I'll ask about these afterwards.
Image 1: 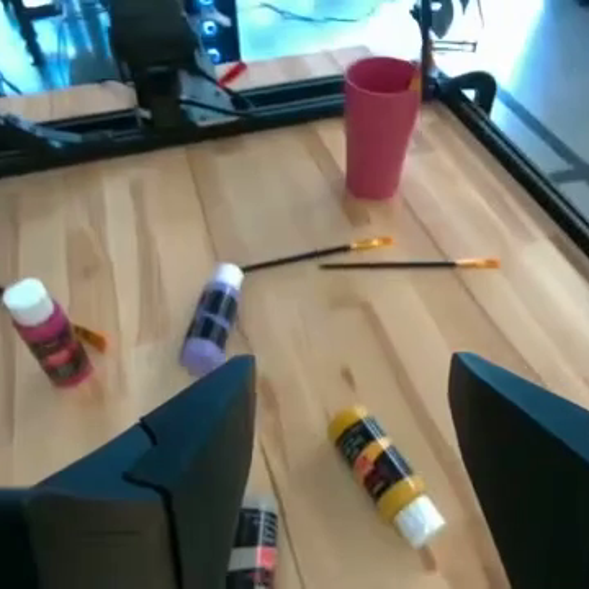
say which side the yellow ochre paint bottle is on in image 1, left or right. Right
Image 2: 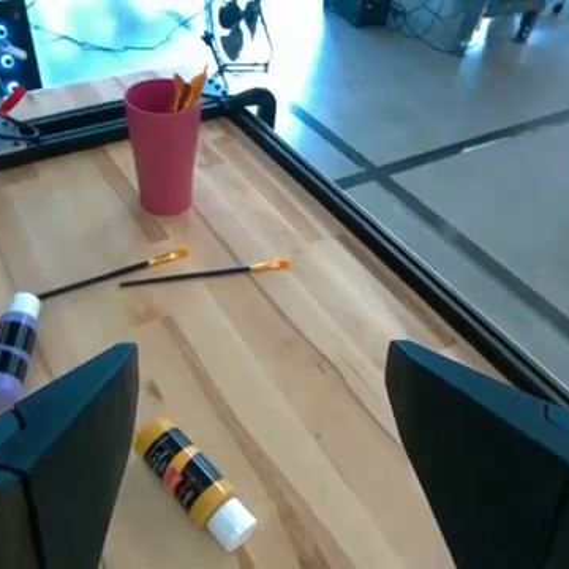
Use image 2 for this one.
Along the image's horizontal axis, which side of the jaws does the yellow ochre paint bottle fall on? Left
